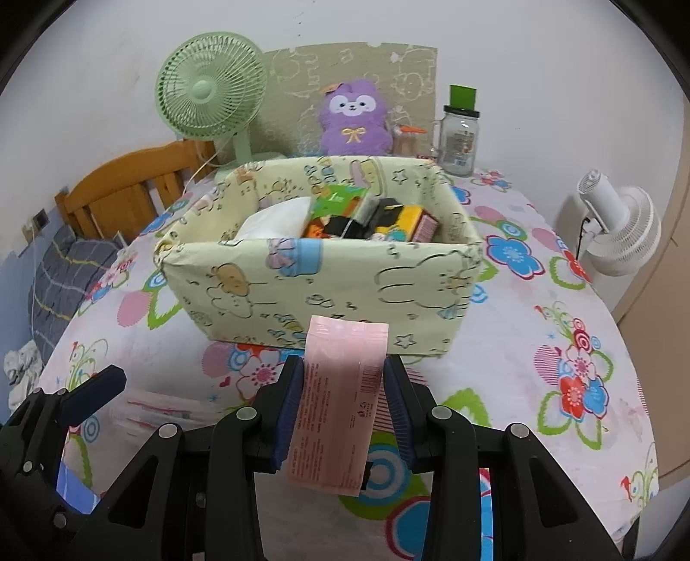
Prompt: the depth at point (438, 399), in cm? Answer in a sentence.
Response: Measured from the camera, point (438, 399) is 16.3 centimetres away.

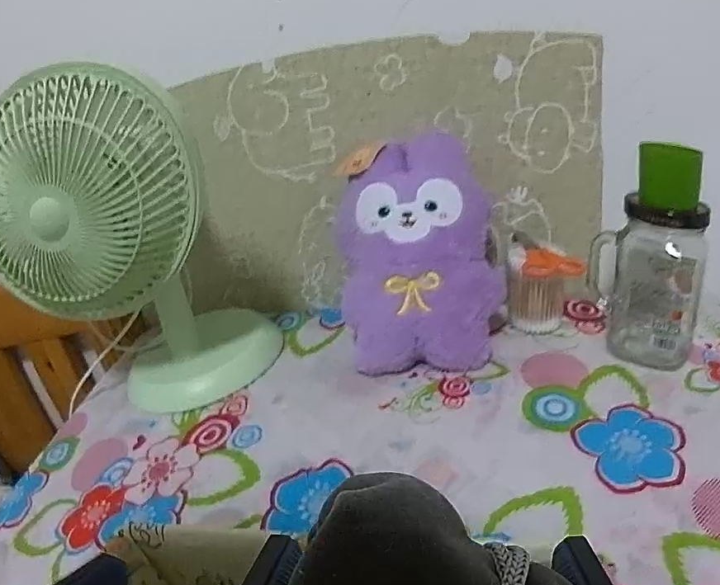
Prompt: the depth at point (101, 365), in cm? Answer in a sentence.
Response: Measured from the camera, point (101, 365) is 62.4 centimetres away.

